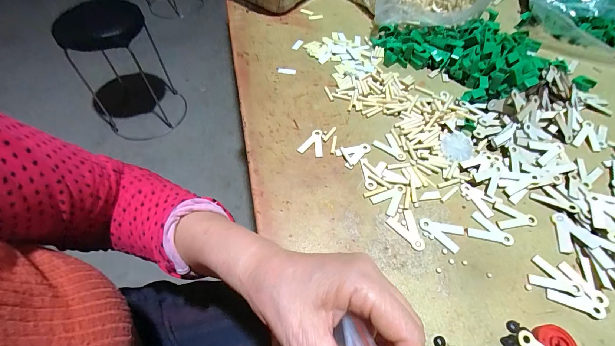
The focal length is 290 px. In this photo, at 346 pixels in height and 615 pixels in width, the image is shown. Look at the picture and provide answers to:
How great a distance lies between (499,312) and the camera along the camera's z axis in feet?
0.882

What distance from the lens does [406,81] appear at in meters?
0.450

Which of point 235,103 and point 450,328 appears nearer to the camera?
point 450,328

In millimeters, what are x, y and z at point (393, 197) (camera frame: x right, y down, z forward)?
(99, 28, 337)

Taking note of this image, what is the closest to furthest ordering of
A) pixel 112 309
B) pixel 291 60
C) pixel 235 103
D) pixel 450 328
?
1. pixel 112 309
2. pixel 450 328
3. pixel 291 60
4. pixel 235 103

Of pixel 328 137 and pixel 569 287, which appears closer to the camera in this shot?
pixel 569 287

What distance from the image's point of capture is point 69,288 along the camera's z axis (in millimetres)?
219

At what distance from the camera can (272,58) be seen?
0.489 metres

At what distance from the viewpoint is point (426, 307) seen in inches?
10.73

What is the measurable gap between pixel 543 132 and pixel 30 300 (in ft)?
1.751

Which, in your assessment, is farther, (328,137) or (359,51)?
(359,51)

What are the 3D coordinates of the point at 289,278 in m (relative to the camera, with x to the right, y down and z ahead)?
(-0.011, 0.068, 0.189)

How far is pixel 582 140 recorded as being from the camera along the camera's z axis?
1.258ft

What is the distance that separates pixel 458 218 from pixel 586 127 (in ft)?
0.796

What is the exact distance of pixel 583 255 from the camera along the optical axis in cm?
29.8

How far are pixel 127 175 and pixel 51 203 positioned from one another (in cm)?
8.6

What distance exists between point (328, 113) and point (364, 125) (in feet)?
0.173

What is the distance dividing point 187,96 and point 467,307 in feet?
5.141

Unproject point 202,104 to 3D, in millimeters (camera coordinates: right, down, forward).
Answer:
(-512, -331, 1423)

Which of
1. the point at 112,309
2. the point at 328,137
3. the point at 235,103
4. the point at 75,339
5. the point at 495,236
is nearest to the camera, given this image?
the point at 75,339

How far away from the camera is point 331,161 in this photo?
36.7 centimetres

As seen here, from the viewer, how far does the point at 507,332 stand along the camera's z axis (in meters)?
0.260

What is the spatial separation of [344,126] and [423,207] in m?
0.148
